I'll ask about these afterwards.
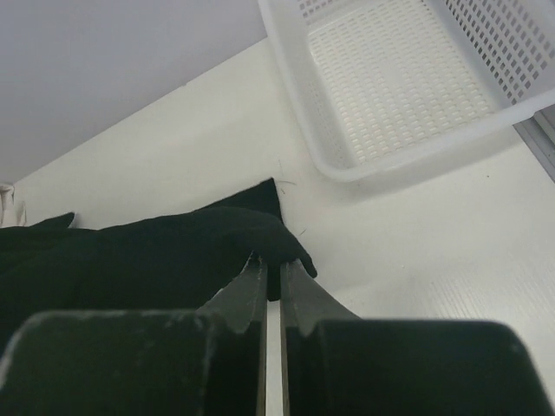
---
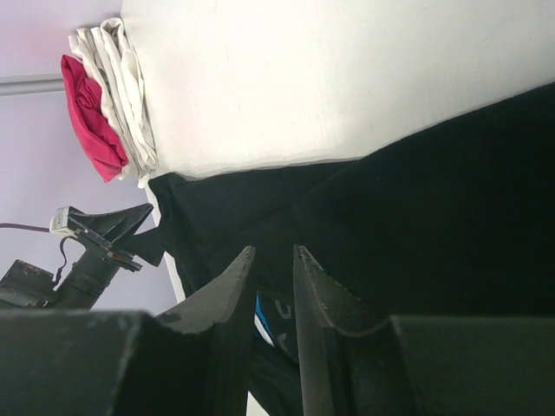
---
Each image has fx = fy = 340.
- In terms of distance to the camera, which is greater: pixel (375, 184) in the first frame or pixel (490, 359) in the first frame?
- For pixel (375, 184) in the first frame versus pixel (490, 359) in the first frame, the deeper object is pixel (375, 184) in the first frame.
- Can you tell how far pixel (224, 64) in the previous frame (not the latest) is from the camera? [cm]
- Relative to the camera, pixel (224, 64) in the previous frame (not the latest) sits at a depth of 59.1 cm.
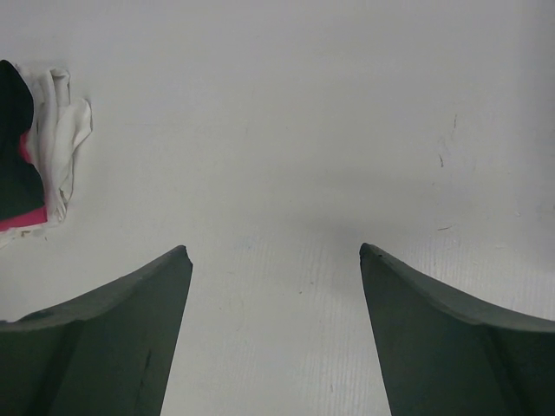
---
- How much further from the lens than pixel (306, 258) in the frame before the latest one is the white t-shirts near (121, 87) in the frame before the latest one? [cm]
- The front-to-back separation from pixel (306, 258) in the frame before the latest one back to the white t-shirts near (121, 87) in the frame before the latest one is 39.7 cm.
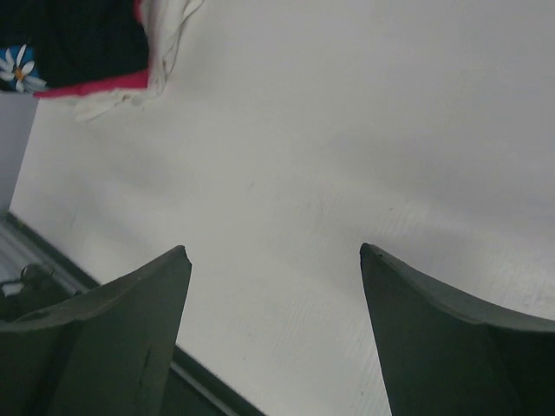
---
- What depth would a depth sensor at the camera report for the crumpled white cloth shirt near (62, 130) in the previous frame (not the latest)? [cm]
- The distance from the camera to the crumpled white cloth shirt near (62, 130) in the previous frame (not the latest) comes out to 46.3 cm.
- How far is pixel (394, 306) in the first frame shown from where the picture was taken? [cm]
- Pixel (394, 306) in the first frame shown has a depth from the camera of 38.4 cm.
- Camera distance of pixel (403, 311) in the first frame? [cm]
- Pixel (403, 311) in the first frame is at a depth of 38.0 cm.
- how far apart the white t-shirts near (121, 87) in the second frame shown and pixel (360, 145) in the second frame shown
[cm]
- As the crow flies, the white t-shirts near (121, 87) in the second frame shown to pixel (360, 145) in the second frame shown is 48.9 cm.
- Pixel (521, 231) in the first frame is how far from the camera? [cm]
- Relative to the camera, pixel (521, 231) in the first frame sits at a depth of 36.0 cm.
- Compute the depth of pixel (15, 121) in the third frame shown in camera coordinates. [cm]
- Pixel (15, 121) in the third frame shown sits 42.7 cm from the camera.
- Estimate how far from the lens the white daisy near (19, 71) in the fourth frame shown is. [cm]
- The white daisy near (19, 71) in the fourth frame shown lies at roughly 46.9 cm from the camera.
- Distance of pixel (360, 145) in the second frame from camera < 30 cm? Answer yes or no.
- Yes
